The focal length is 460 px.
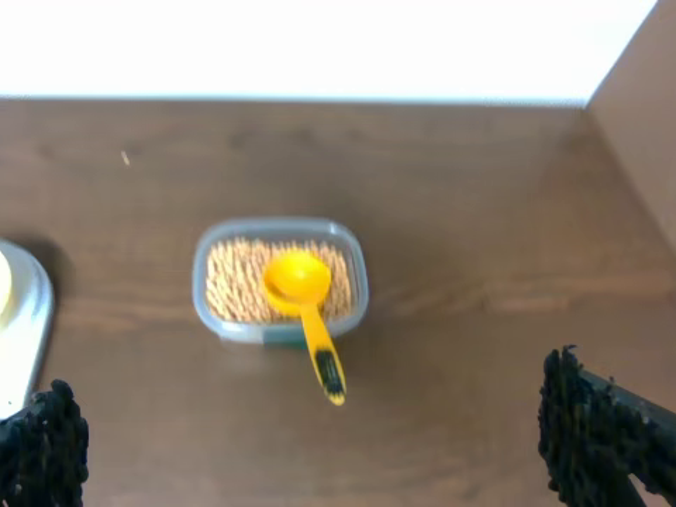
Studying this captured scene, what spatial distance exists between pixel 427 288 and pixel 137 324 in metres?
0.317

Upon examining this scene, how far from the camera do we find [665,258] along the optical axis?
613 mm

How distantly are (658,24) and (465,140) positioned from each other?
0.274 m

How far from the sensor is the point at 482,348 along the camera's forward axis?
1.643 ft

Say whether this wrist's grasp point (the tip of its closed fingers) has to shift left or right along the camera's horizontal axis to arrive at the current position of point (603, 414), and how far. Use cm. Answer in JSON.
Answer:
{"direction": "right", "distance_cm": 5.1}

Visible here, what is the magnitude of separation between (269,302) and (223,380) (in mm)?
94

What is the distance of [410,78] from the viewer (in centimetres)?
66.6

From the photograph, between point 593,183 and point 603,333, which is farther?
point 593,183

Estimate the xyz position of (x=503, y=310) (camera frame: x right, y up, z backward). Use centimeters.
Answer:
(18.4, -6.4, -53.1)

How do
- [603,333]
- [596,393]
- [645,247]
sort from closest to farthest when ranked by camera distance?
[596,393] → [603,333] → [645,247]

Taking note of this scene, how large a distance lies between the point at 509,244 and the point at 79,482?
0.562m

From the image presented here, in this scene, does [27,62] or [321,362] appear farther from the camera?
[27,62]

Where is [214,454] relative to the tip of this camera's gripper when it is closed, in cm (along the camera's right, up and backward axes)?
(-10.2, -14.5, -30.6)

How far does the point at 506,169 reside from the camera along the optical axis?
65.4cm

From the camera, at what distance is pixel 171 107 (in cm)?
61.7

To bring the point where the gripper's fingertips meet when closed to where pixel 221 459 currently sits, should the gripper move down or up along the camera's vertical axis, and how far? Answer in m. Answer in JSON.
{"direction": "down", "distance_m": 0.149}

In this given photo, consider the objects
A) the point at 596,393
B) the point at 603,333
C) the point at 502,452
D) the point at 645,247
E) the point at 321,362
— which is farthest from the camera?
the point at 645,247

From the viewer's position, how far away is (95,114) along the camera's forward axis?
0.589 meters

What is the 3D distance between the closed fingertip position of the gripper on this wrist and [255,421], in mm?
355

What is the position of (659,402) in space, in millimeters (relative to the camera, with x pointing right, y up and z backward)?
(332, -154, -502)

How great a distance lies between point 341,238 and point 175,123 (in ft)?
1.023

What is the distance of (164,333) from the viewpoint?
0.448m

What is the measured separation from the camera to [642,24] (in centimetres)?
65.1

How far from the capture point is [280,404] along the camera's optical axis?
0.433m

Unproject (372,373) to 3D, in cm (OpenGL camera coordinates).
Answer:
(3.4, -12.1, -46.5)

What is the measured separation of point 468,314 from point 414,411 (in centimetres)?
13.0

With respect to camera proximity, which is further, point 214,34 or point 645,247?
point 645,247
